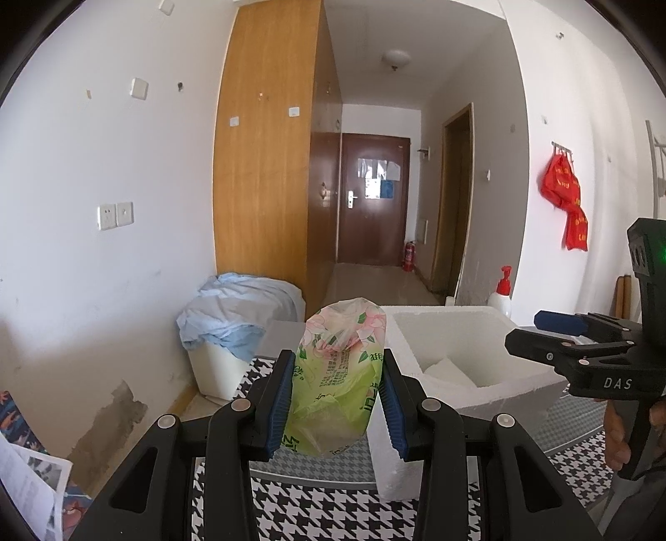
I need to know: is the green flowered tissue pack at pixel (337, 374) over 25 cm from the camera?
No
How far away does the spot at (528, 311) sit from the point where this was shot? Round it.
It's roughly 133 cm from the lens.
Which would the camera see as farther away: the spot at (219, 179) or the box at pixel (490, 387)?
The spot at (219, 179), by depth.
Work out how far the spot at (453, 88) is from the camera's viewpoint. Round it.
Looks like 184 cm.
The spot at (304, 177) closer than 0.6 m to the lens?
No
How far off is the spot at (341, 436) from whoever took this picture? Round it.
Approximately 10 cm.
